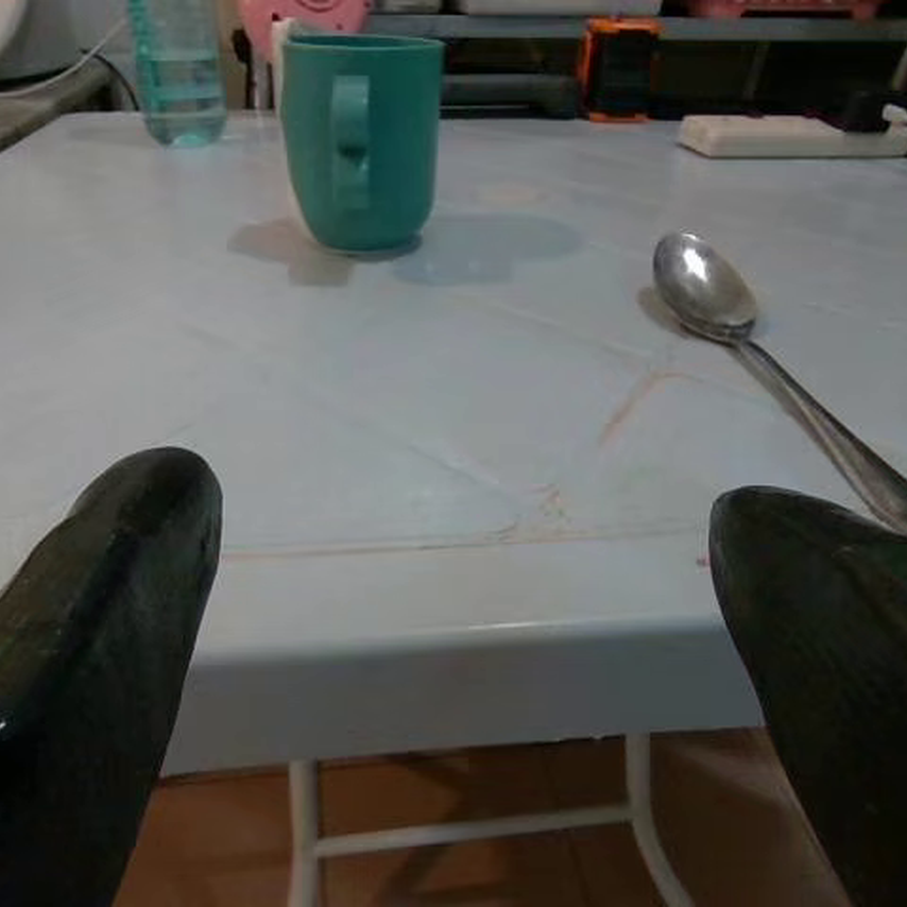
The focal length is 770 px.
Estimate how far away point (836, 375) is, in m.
0.29
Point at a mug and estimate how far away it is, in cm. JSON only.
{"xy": [356, 136], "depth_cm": 32.7}
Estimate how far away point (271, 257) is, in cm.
38.3
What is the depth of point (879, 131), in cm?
63.4
